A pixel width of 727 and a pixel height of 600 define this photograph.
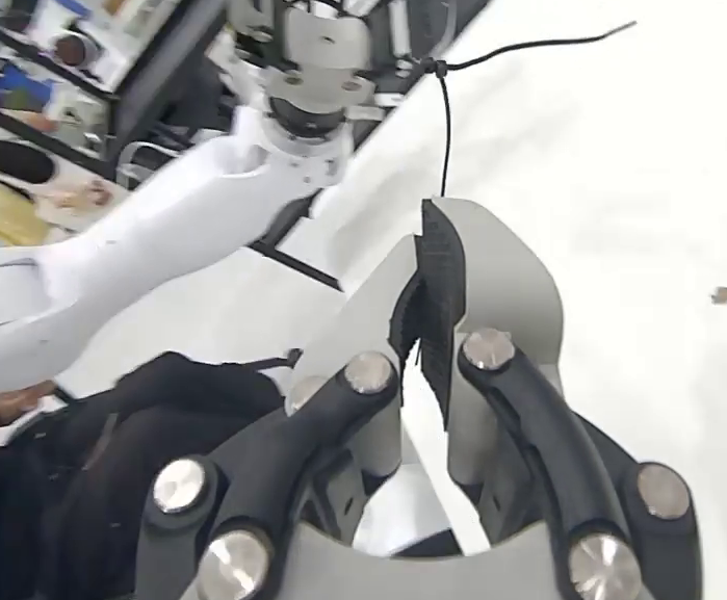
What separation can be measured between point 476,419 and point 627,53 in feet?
1.42

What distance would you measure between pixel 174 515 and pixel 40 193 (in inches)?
75.67

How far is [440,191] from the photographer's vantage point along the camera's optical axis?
499mm

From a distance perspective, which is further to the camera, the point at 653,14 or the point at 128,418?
the point at 128,418

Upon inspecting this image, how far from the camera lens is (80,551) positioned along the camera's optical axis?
900 mm

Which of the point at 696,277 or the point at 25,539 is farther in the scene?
the point at 25,539

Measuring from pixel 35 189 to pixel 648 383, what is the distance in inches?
73.79

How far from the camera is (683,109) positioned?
1.102ft

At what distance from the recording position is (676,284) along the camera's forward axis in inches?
12.20

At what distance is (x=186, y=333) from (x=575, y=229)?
185.2 cm

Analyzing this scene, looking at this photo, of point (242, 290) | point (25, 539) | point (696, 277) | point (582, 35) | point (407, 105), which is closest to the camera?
point (696, 277)

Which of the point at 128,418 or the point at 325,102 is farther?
the point at 128,418

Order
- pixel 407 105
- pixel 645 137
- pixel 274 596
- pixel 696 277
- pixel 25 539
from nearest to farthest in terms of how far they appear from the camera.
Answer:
1. pixel 274 596
2. pixel 696 277
3. pixel 645 137
4. pixel 407 105
5. pixel 25 539

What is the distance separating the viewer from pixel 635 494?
2.69 inches

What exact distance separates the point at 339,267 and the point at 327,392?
19.35 inches

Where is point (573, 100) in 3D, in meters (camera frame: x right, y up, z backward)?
(0.184, 0.170, -0.413)

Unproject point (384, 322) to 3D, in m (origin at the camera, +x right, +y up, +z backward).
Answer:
(0.004, -0.005, -0.098)

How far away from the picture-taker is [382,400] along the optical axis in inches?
3.27

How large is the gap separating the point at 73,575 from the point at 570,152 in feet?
3.14

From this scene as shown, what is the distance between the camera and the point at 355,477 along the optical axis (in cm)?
8.6

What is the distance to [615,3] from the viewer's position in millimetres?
410

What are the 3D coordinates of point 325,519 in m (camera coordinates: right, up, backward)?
(-0.005, -0.031, -0.080)

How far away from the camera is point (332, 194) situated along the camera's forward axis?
2.082 ft
